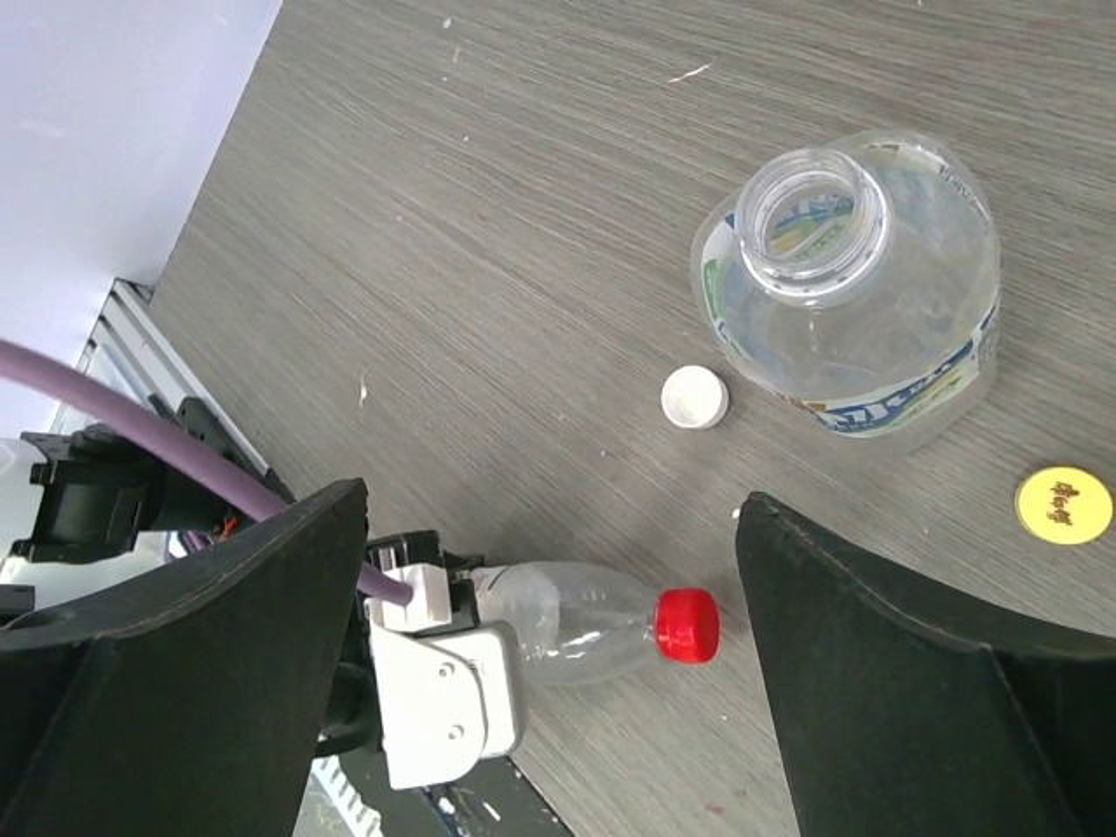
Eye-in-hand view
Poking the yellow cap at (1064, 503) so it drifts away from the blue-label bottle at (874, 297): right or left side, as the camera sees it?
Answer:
Left
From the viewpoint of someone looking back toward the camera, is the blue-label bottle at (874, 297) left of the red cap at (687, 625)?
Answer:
Yes
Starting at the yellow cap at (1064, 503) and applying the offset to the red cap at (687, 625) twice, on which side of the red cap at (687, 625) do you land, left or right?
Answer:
Left
